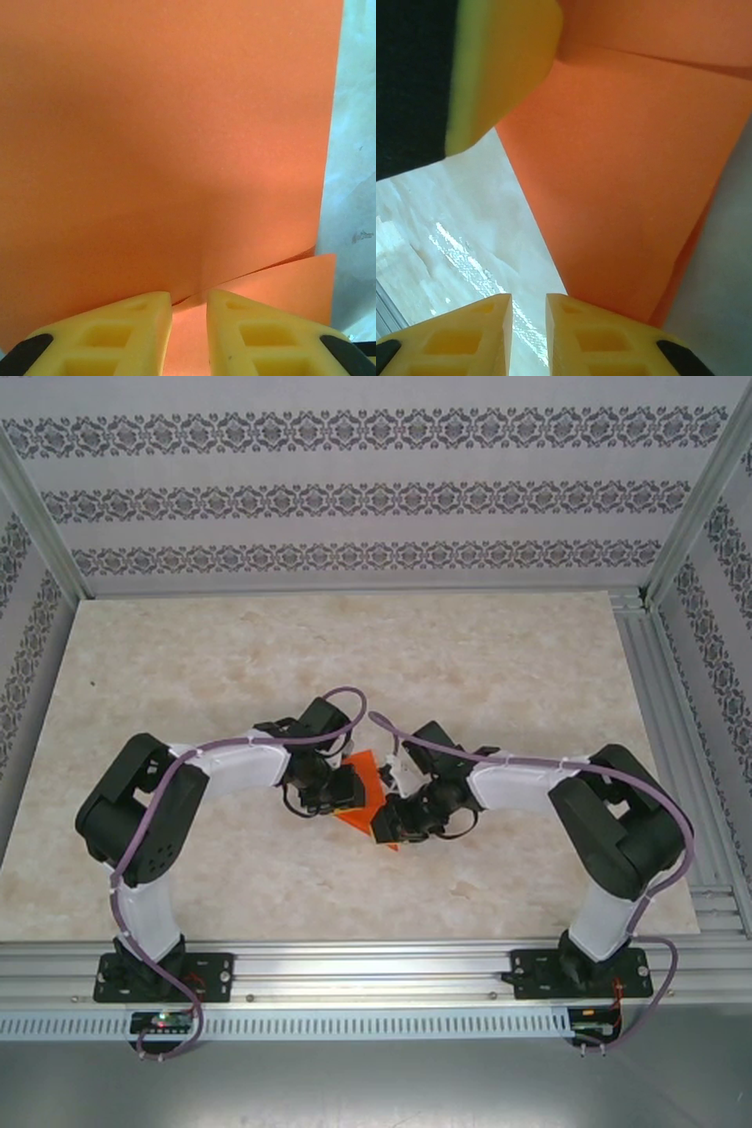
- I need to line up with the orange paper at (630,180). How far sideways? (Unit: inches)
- I'd say 1.0 inches to the right.
